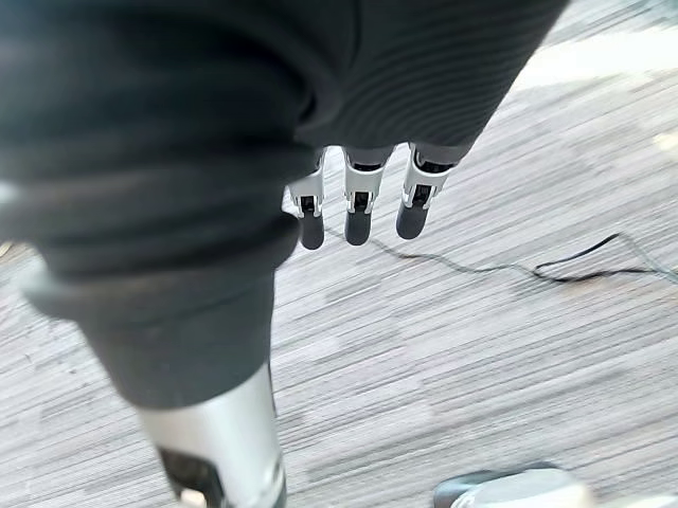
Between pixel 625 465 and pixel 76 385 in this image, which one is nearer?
pixel 625 465

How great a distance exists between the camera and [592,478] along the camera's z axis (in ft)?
1.42

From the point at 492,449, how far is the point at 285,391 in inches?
14.99

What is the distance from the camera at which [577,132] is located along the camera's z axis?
0.65m

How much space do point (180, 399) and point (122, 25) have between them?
0.188ft

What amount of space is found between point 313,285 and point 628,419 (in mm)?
572

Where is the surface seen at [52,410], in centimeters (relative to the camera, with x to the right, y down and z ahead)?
(-71.7, 37.2, 82.1)

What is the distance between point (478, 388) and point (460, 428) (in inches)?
2.77

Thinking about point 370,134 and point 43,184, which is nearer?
point 43,184

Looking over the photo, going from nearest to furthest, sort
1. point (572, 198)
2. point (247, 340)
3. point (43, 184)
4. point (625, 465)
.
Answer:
point (43, 184)
point (247, 340)
point (625, 465)
point (572, 198)

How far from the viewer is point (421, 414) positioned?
55.2cm

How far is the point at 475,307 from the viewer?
1.950 ft

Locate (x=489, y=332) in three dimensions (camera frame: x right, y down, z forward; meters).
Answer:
(0.283, 0.118, 0.569)

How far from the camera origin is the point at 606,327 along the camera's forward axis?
1.667 ft

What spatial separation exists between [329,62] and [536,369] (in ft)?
2.00

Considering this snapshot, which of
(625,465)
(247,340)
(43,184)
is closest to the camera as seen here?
(43,184)

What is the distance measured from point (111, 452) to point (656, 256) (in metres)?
1.14

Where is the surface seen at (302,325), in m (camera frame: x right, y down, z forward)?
(-0.061, 0.130, 0.703)

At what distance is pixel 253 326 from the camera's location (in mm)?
63

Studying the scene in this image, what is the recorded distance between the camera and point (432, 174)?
0.13 meters

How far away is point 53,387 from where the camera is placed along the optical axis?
0.84 metres

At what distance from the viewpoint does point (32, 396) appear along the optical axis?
2.829ft
